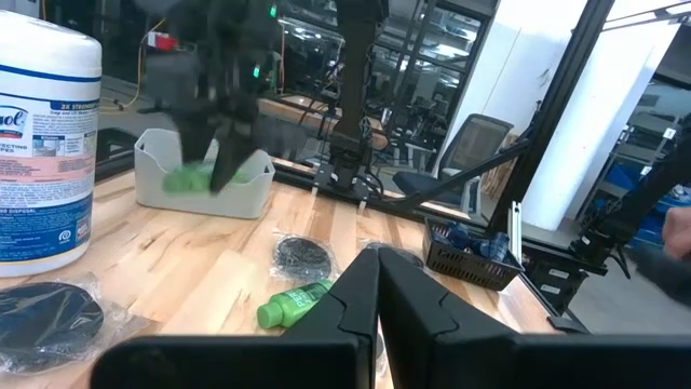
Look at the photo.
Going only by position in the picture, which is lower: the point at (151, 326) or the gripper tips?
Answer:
The point at (151, 326)
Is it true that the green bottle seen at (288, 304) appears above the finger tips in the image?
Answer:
No
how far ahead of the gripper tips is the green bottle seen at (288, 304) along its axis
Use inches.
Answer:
Around 7.6 in
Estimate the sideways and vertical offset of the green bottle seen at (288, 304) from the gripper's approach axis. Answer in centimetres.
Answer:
6.9 cm left and 16.2 cm down
